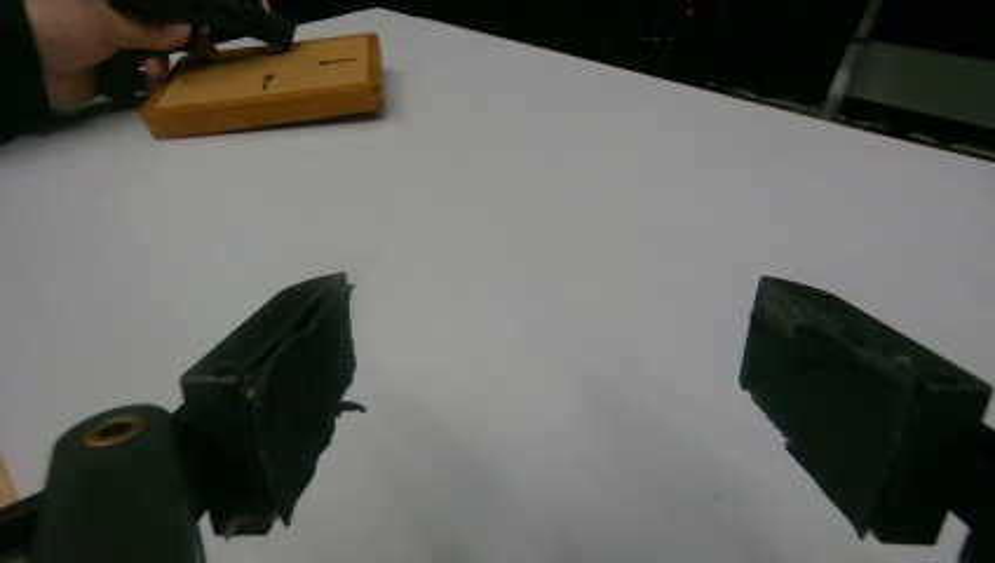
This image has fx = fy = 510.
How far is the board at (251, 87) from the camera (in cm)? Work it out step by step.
Actual size ≈ 17.5 cm
Edges: (144, 101), (382, 72)
Size in pixels = √((382 - 144)² + (101 - 72)²) = 240 px
Depth = focal length × actual size / size in pixels = 510 × 17.5 / 240 = 37.2 cm
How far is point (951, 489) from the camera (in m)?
0.064
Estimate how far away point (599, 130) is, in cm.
38.3
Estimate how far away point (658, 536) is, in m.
0.158
